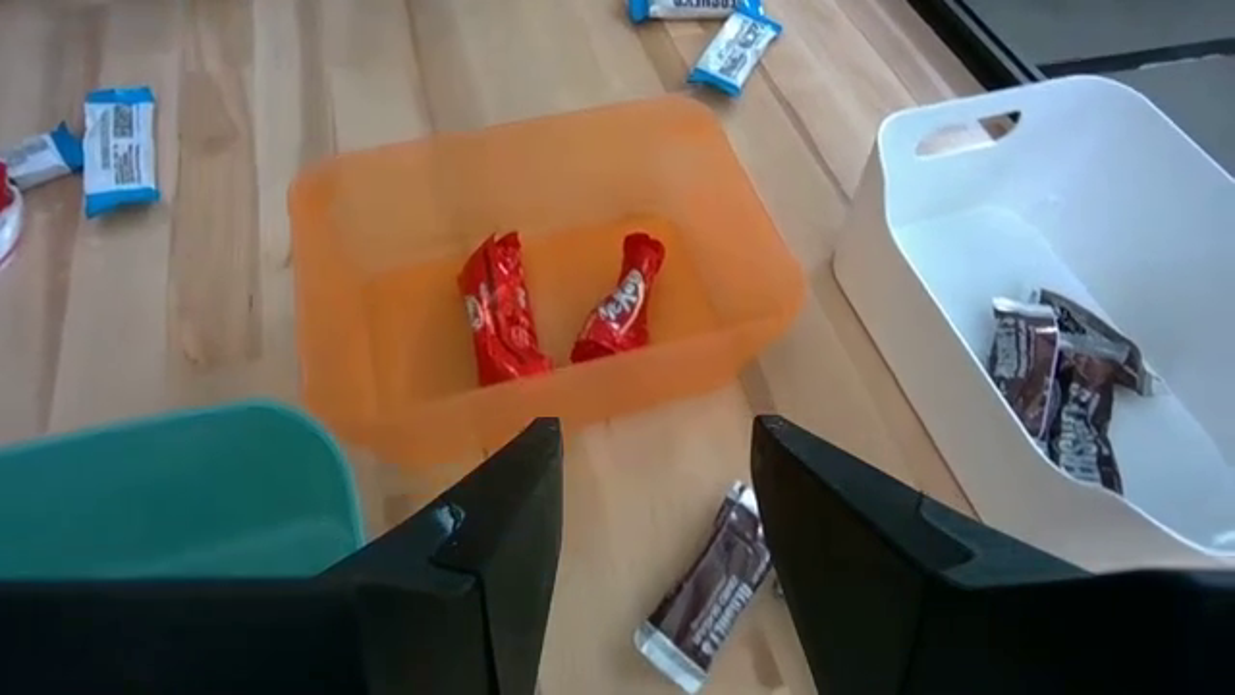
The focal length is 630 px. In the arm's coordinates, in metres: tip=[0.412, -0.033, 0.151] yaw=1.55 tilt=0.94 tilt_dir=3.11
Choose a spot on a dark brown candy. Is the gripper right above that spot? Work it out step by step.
Dark brown candy: pixel (705, 587)
Spot straight below the gripper: (640, 611)
Gap right in the picture ≈ 0.024 m
Gap up in the picture ≈ 0.005 m
Picture right, in the arm's axes = (cos(yaw), sin(yaw)) = (cos(1.55), sin(1.55)) = (0.021, 1.000)
Picture up, in the arm's axes = (-sin(yaw), cos(yaw)) = (-1.000, 0.021)
Move = gap right * picture right + gap up * picture up = 0.024 * (0.021, 1.000) + 0.005 * (-1.000, 0.021) = (-0.004, 0.024) m
Target = tip + move = (0.412, -0.033) + (-0.004, 0.024) = (0.408, -0.009) m
Length of the move = sqrt((-0.004)^2 + 0.024^2) = 0.024 m
Lined up (within 0.02 m)? 0.024 >= 0.02, so no
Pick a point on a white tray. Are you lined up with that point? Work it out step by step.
White tray: pixel (927, 215)
Spot straight below the gripper: (640, 611)
Gap right in the picture ≈ 0.158 m
Gap up in the picture ≈ 0.195 m
Picture right, in the arm's axes = (cos(yaw), sin(yaw)) = (cos(1.55), sin(1.55)) = (0.021, 1.000)
Picture up, in the arm's axes = (-sin(yaw), cos(yaw)) = (-1.000, 0.021)
Move = gap right * picture right + gap up * picture up = 0.158 * (0.021, 1.000) + 0.195 * (-1.000, 0.021) = (-0.192, 0.162) m
Target = tip + move = (0.412, -0.033) + (-0.192, 0.162) = (0.220, 0.129) m
Length of the move = sqrt((-0.192)^2 + 0.162^2) = 0.251 m
Lined up (within 0.02 m)? 0.251 >= 0.02, so no
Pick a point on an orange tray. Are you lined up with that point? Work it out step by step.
Orange tray: pixel (350, 194)
Spot straight below the gripper: (640, 611)
Gap right in the picture ≈ -0.124 m
Gap up in the picture ≈ 0.156 m
Picture right, in the arm's axes = (cos(yaw), sin(yaw)) = (cos(1.55), sin(1.55)) = (0.021, 1.000)
Picture up, in the arm's axes = (-sin(yaw), cos(yaw)) = (-1.000, 0.021)
Move = gap right * picture right + gap up * picture up = -0.124 * (0.021, 1.000) + 0.156 * (-1.000, 0.021) = (-0.159, -0.121) m
Target = tip + move = (0.412, -0.033) + (-0.159, -0.121) = (0.253, -0.154) m
Length of the move = sqrt((-0.159)^2 + (-0.121)^2) = 0.200 m
Lined up (within 0.02 m)? 0.200 >= 0.02, so no
